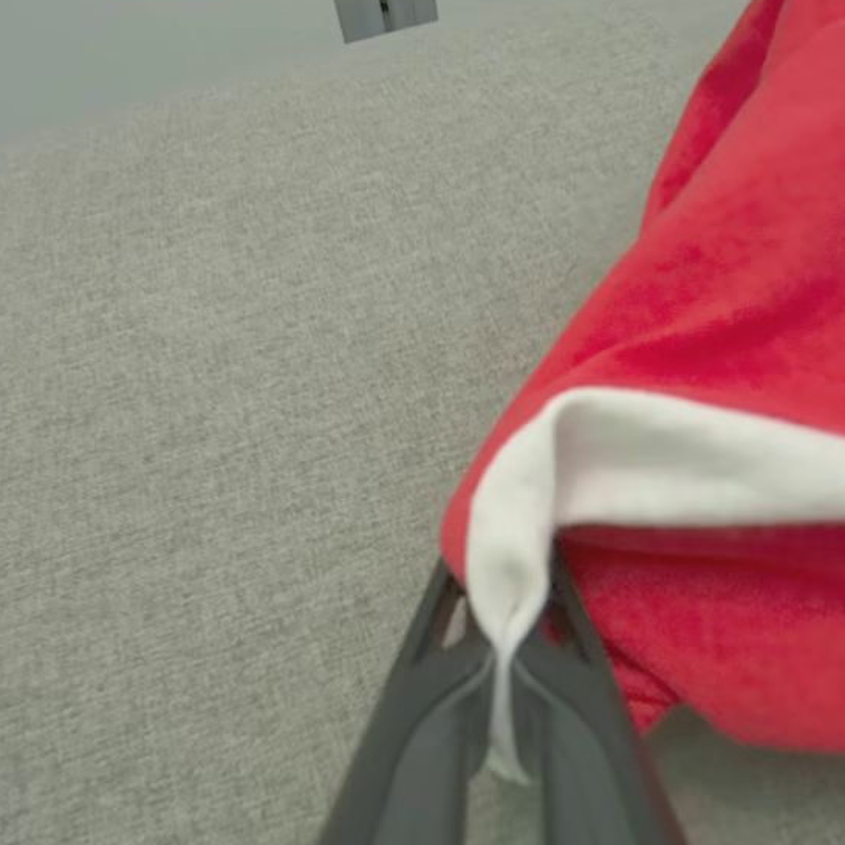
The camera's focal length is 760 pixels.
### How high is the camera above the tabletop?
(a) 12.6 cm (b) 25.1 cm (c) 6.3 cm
(a)

